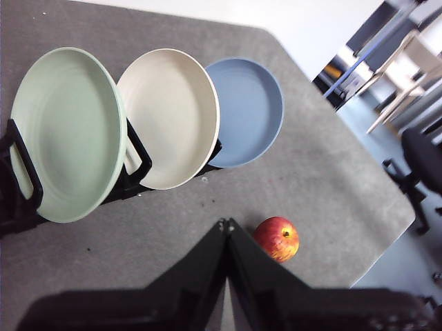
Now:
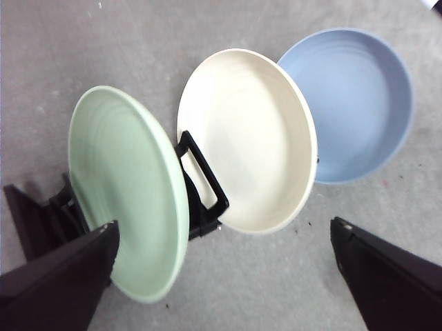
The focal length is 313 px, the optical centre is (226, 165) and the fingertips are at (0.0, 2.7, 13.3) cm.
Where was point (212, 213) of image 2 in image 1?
[135, 175]
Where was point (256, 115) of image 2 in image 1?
[178, 100]
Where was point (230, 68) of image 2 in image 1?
[159, 65]
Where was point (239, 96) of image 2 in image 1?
[166, 86]
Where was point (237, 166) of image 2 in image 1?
[159, 141]
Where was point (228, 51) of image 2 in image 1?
[160, 50]
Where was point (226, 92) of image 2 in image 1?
[155, 82]
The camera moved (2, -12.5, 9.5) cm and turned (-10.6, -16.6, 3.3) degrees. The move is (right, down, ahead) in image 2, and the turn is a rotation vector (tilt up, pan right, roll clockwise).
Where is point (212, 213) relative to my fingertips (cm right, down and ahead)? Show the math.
Same point in image 1: (135, 175)
Lens distortion: small
With the camera's turn undone = (135, 175) rotated by (10.6, 16.6, -3.3) degrees = (227, 120)
Disparity in y = 120 - 213 = -93 px
Pixels from centre = 120 - 165 = -45 px
Depth = (focal length * move down - pixels from centre * move ahead) / disparity = (313 * (-12.5) - (-45) * 9.5) / (-93) = (-3912.5 - (-427.5)) / (-93) = -3485 / (-93) = 37.5 cm
Right of the camera = (x - centre x) * depth / focal length = (212 - 226) * 37.5 / 313 = -1.7 cm
Down from the camera = (y - centre y) * depth / focal length = (213 - 165) * 37.5 / 313 = 5.8 cm
Offset = (right, down, depth) - fingertips = (-1.7, 5.8, 37.5) - (0.0, 2.7, 13.3) = (-1.7, 3.1, 24.2) cm
Between the fingers? no
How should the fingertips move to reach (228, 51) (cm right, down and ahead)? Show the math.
Same point in image 1: (160, 50)
Lens distortion: small
With the camera's turn undone = (160, 50) rotated by (10.6, 16.6, -3.3) degrees = (241, -16)
Disparity in y = -16 - 51 = -67 px
Pixels from centre = -16 - 165 = -181 px
Depth = (focal length * move down - pixels from centre * move ahead) / disparity = (313 * (-12.5) - (-181) * 9.5) / (-67) = (-3912.5 - (-1719.5)) / (-67) = -2193 / (-67) = 32.7 cm
Right of the camera = (x - centre x) * depth / focal length = (228 - 226) * 32.7 / 313 = 0.2 cm
Down from the camera = (y - centre y) * depth / focal length = (51 - 165) * 32.7 / 313 = -11.9 cm
Offset = (right, down, depth) - fingertips = (0.2, -11.9, 32.7) - (0.0, 2.7, 13.3) = (0.2, -14.6, 19.4) cm
Between the fingers? no
